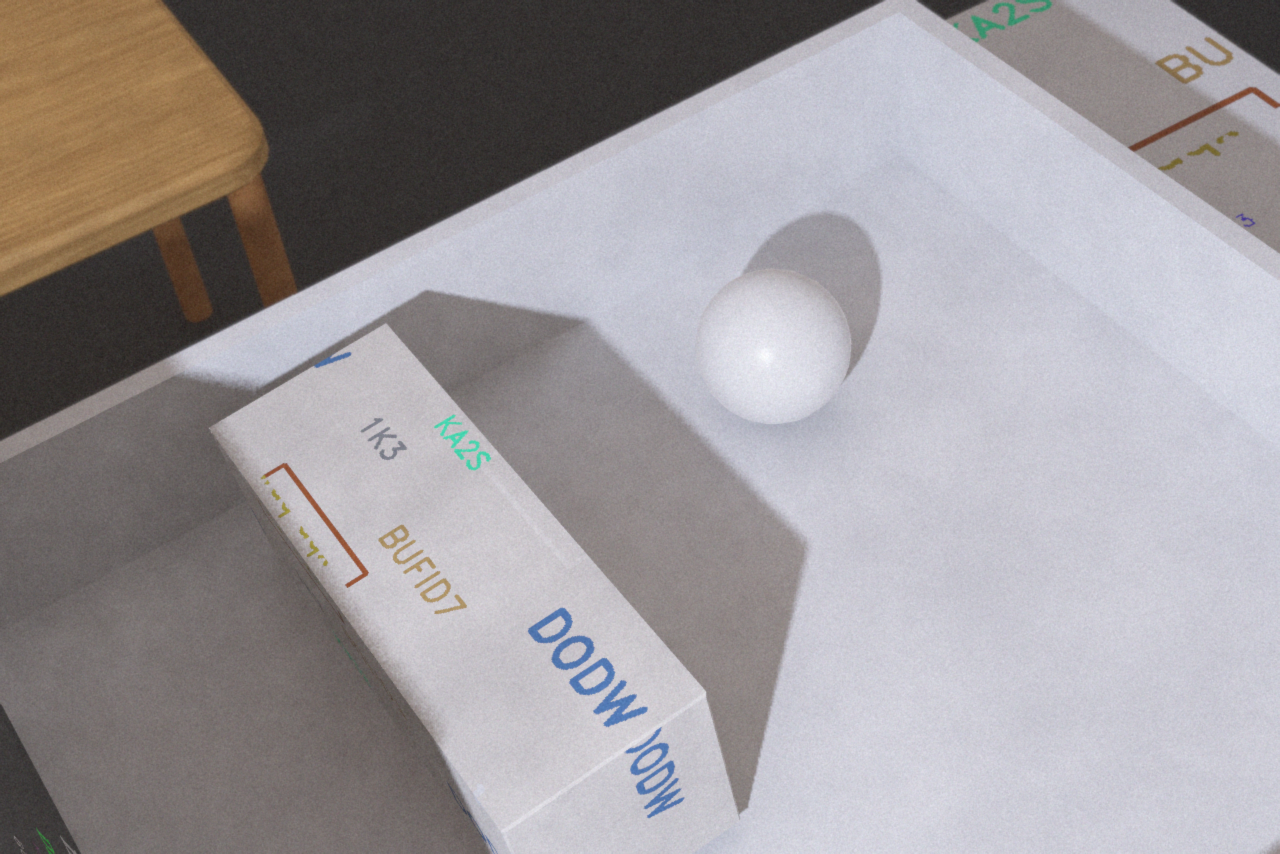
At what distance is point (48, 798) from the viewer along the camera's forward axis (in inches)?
25.06

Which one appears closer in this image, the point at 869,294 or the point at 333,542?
the point at 333,542

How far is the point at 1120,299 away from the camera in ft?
2.434

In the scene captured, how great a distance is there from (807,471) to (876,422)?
0.113 feet

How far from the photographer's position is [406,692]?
1.889 ft

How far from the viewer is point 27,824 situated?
1.859 ft

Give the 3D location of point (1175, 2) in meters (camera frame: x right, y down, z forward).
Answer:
(0.591, -0.468, 2.176)

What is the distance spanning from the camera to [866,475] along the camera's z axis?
28.02 inches

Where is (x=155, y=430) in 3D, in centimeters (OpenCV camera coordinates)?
(-16.9, 0.1, 68.9)

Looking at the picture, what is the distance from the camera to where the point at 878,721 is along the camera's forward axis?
640 millimetres

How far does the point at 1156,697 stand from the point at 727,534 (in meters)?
0.158

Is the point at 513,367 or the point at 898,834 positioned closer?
the point at 898,834

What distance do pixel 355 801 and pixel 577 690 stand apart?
11.4 centimetres

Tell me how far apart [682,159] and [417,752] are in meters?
0.255

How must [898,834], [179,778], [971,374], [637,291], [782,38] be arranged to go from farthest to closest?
1. [782,38]
2. [637,291]
3. [971,374]
4. [179,778]
5. [898,834]

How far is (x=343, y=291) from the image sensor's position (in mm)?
701

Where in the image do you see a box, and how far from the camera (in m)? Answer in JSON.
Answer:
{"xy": [477, 615], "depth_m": 0.589}

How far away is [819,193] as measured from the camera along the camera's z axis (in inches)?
32.15
